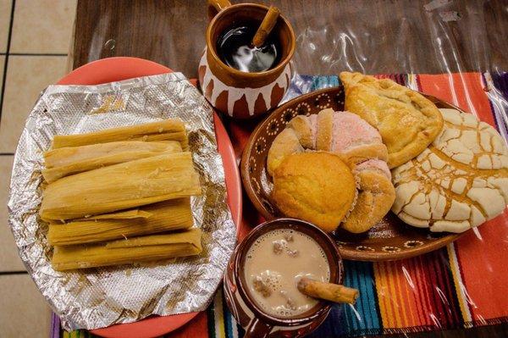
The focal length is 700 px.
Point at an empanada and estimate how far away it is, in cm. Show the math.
Pixel: (393, 114)
Endpoints: (340, 73), (429, 143)
Size in the image = sqrt((429 - 340)^2 + (143 - 73)^2) = 113 px
True size: about 12.8 cm
Depth = focal length * true size / size in the image = 700 * 12.8 / 113 = 79.3 cm
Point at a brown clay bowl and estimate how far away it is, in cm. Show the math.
Pixel: (349, 244)
Endpoints: (257, 127), (420, 254)
Size in the image = sqrt((420 - 257)^2 + (254 - 127)^2) = 207 px
True size: about 23.3 cm
Depth = focal length * true size / size in the image = 700 * 23.3 / 207 = 78.8 cm
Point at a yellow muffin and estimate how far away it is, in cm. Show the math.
Pixel: (315, 188)
Endpoints: (274, 173), (353, 203)
Size in the image = sqrt((353 - 274)^2 + (203 - 173)^2) = 85 px
True size: about 9.0 cm
Depth = focal length * true size / size in the image = 700 * 9.0 / 85 = 74.1 cm
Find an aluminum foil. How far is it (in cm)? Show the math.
Pixel: (123, 281)
Endpoints: (110, 83), (133, 319)
Size in the image = sqrt((133 - 110)^2 + (319 - 83)^2) = 237 px
True size: about 26.3 cm
Depth = focal length * true size / size in the image = 700 * 26.3 / 237 = 77.7 cm
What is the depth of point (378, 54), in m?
0.917
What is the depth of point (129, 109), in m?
0.829
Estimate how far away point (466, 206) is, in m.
0.763
